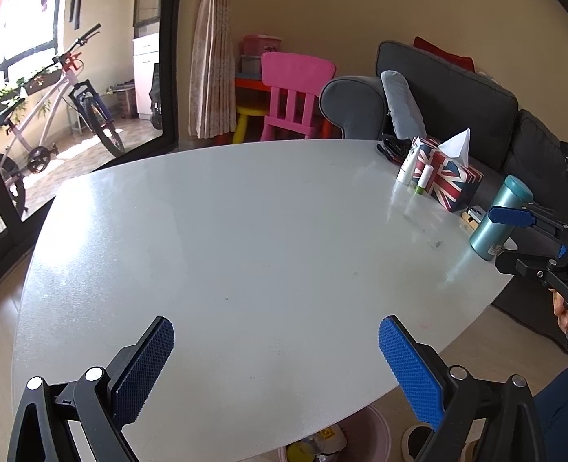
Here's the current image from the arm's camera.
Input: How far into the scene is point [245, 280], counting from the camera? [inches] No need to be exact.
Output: 11 inches
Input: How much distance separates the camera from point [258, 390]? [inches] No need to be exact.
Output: 7 inches
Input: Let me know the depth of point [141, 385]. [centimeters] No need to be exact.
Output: 7 centimeters
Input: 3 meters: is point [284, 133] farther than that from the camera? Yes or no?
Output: No
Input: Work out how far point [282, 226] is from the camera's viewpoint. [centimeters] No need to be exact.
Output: 35 centimeters
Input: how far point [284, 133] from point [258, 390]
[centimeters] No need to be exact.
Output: 136 centimeters
